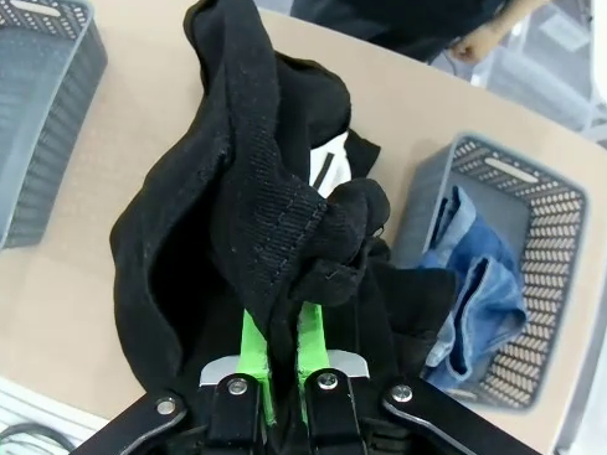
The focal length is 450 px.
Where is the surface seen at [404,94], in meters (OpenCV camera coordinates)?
(0.142, -0.187, 0.609)

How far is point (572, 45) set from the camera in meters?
1.662

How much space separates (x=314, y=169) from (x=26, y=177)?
0.320m

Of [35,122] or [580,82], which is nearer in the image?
[35,122]

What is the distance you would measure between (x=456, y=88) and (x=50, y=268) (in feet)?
2.038

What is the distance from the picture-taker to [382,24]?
2.357ft

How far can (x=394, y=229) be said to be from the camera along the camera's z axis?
0.599 m

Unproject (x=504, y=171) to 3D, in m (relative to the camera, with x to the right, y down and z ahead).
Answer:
(0.263, -0.072, 0.550)

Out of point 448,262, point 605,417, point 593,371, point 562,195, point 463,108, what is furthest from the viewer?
point 593,371

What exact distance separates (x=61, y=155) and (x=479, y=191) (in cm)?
56.8

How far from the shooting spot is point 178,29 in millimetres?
562

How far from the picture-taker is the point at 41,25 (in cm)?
50.1

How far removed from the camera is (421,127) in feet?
2.004

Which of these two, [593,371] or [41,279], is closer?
[41,279]

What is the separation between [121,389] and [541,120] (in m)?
0.740

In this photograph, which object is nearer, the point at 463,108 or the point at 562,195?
the point at 562,195

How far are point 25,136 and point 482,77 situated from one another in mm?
1466

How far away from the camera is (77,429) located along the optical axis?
64.7 cm

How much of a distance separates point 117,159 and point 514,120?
0.580 meters

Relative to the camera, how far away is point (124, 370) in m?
0.535

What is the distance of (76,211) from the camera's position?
1.751 feet

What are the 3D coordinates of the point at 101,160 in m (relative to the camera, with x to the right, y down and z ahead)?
(-0.262, -0.085, 0.541)

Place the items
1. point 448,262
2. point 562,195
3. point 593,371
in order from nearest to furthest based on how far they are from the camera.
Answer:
point 448,262 < point 562,195 < point 593,371
